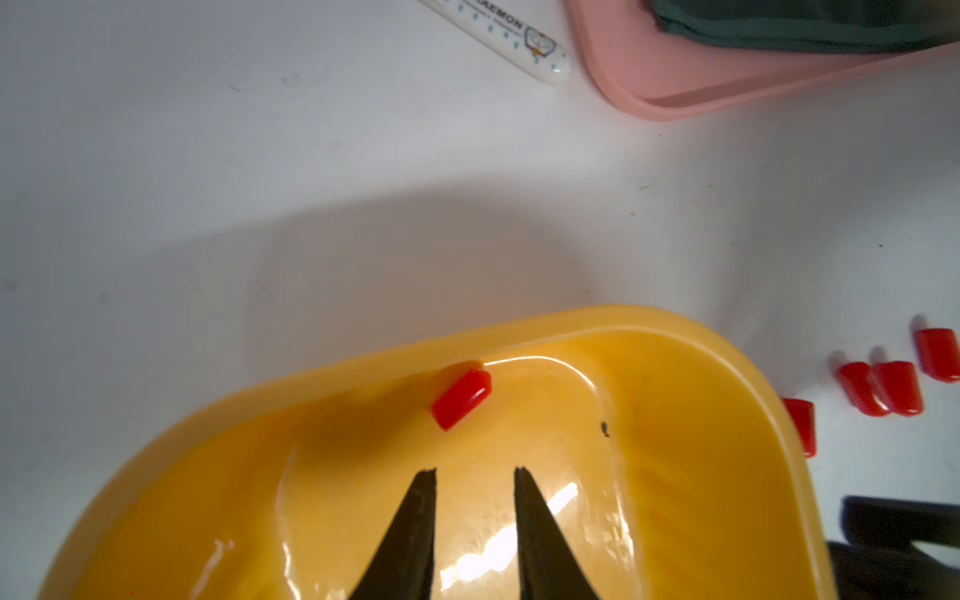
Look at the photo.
Shift needed to aim at the shallow yellow-orange plastic storage box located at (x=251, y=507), excluding any forward motion?
You'd go 2.9 in to the left and 0.9 in down.

how much further does the gripper need to advance to be level with the tiny red cylindrical plastic sleeve located at (x=471, y=388)
1.3 in forward.

How far away along the pointing direction is the shallow yellow-orange plastic storage box from the gripper fingertips?
About 0.3 in.

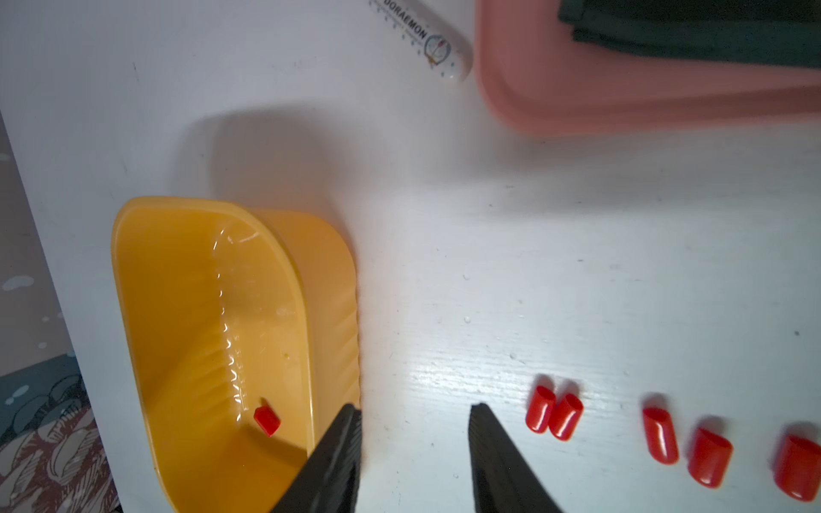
Shift needed to aim at the pink tray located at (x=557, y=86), excluding any forward motion?
You'd go 2.7 in to the right and 3.7 in up.

how much further does the gripper need to advance to be level with the pink tray
3.7 in forward.

